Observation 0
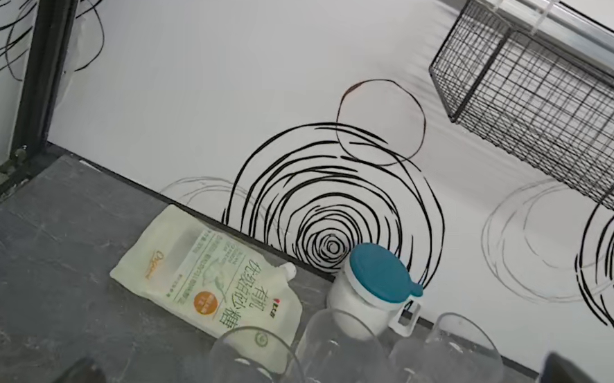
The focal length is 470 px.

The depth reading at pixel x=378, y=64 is 57.1cm.
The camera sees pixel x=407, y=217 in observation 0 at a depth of 66.9cm.
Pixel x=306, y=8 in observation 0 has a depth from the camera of 54.9cm.
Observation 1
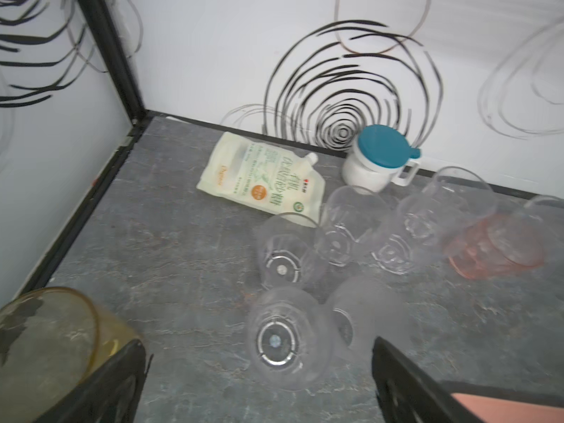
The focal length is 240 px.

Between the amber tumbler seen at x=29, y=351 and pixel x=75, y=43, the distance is 40.5cm.
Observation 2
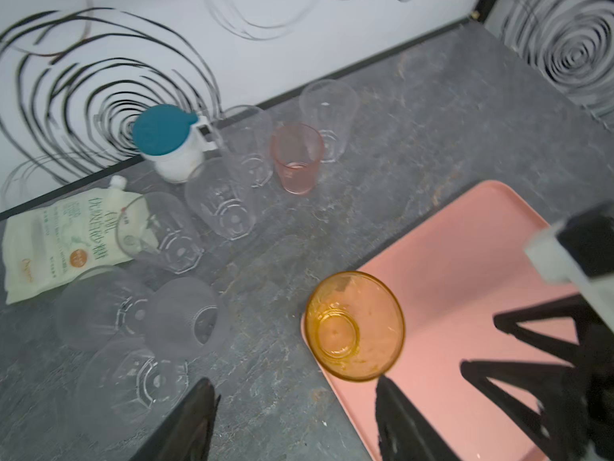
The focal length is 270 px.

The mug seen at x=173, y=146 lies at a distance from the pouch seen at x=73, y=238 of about 19.9cm.
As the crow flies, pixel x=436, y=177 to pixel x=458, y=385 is 28.5cm.
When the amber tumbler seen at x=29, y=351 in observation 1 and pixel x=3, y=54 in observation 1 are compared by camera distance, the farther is pixel x=3, y=54 in observation 1.
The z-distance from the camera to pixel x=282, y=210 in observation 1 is 38.9cm.
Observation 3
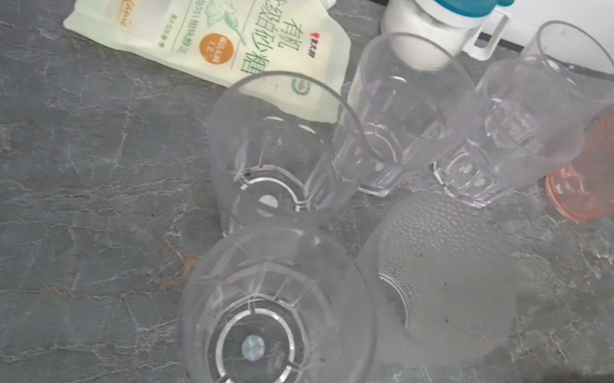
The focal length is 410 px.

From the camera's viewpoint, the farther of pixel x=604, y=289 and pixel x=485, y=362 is pixel x=604, y=289.
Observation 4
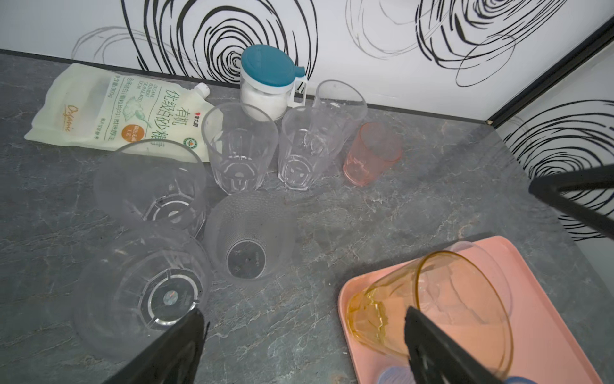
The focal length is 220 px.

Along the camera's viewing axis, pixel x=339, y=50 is 43.5cm out.
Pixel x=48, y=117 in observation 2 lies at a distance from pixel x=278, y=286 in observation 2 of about 41.6cm.
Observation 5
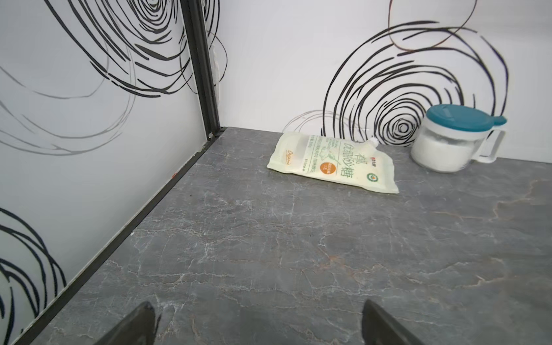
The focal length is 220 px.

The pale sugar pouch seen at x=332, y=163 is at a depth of 38.9cm.
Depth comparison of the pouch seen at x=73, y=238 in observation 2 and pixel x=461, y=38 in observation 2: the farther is pixel x=461, y=38 in observation 2.
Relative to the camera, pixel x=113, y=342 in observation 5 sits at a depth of 6.3cm.
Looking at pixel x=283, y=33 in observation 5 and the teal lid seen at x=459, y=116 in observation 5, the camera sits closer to the teal lid seen at x=459, y=116 in observation 5.
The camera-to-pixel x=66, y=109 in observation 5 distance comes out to 25.4cm.
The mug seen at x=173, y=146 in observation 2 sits 37.3cm from the camera.
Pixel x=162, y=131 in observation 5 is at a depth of 41.6cm.
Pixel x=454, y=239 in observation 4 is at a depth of 38.7cm.
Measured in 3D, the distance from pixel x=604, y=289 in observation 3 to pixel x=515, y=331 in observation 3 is 10.9cm.
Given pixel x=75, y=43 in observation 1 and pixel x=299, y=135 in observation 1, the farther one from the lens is pixel x=299, y=135 in observation 1.
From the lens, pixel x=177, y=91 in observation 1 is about 46.7cm away.
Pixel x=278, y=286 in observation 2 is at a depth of 37.7cm.
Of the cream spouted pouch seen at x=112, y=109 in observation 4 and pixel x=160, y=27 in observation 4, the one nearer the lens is the cream spouted pouch seen at x=112, y=109 in observation 4.
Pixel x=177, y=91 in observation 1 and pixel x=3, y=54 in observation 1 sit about 25.1cm from each other.
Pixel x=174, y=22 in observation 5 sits 41.7cm from the camera.
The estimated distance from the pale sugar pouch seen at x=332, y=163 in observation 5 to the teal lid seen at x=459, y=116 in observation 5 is 19.5cm.
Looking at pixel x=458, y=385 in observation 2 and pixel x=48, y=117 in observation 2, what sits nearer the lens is pixel x=458, y=385 in observation 2.
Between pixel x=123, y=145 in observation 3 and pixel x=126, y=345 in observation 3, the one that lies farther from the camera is pixel x=123, y=145 in observation 3.
